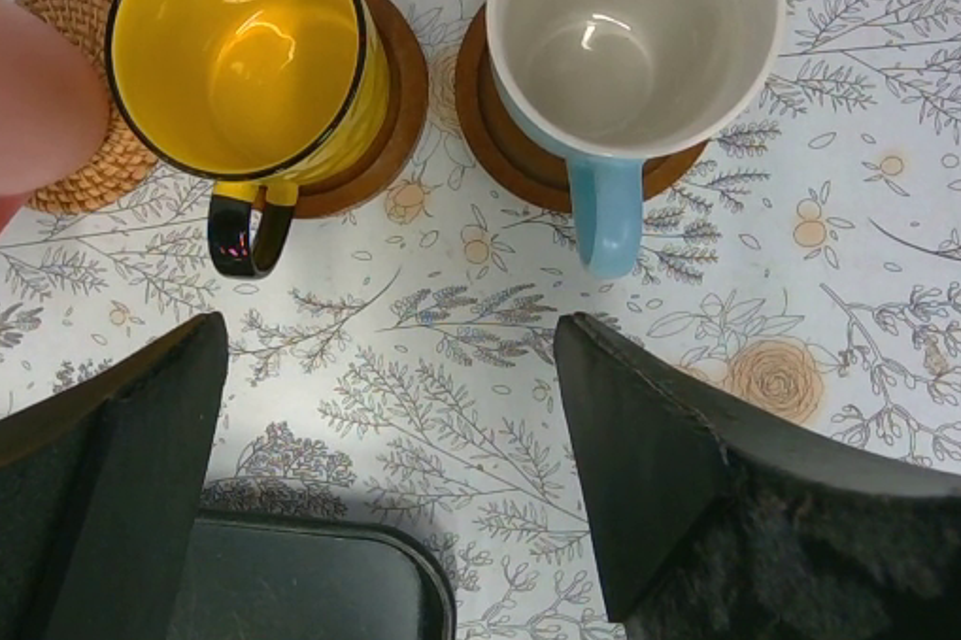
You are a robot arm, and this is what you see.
Relative to the gripper, the woven coaster at (70,19) is on the left.
The blue cup at (635,4) lies at roughly 28.1 cm from the camera.
The forward offset of the dark coaster at (391,117) from the gripper's fingertips along the tool axis is 15.9 cm.
